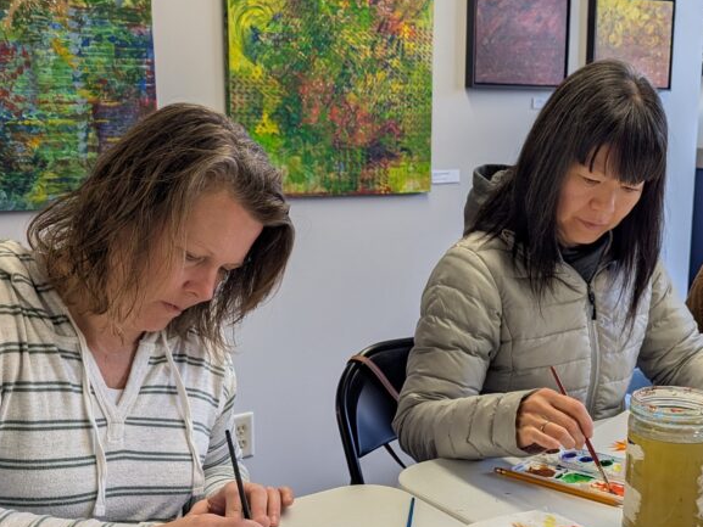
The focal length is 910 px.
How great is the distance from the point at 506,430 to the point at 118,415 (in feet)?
1.59

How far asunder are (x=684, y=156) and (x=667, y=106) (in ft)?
0.97

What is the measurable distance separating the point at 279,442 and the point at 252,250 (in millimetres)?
1665

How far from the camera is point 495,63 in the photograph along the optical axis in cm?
309

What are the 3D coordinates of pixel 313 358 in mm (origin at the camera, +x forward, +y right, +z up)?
(2863, -115, -298)

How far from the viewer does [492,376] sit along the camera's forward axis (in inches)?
59.7

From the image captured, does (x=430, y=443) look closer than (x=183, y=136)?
No

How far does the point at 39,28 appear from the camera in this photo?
2273 mm

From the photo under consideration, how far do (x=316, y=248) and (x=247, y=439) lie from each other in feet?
2.00

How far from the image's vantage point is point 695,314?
6.90 ft

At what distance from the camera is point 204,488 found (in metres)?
1.22

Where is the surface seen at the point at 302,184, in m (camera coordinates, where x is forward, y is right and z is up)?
(2.75, -0.14, 0.23)

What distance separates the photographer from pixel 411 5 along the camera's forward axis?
9.45ft

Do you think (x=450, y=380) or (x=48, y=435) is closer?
(x=48, y=435)

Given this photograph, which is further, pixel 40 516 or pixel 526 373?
pixel 526 373

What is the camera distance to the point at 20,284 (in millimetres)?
1096

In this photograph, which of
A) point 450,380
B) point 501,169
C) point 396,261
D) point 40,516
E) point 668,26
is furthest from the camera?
point 668,26

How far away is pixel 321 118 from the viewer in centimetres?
275

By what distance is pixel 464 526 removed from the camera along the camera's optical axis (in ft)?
3.45

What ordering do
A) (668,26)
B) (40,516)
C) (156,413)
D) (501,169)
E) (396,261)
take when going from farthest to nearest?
(668,26), (396,261), (501,169), (156,413), (40,516)

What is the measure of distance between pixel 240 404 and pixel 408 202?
857 millimetres

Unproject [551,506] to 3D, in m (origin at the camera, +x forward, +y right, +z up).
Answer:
(1.11, 0.25, -0.30)

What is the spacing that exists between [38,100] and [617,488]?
1729mm
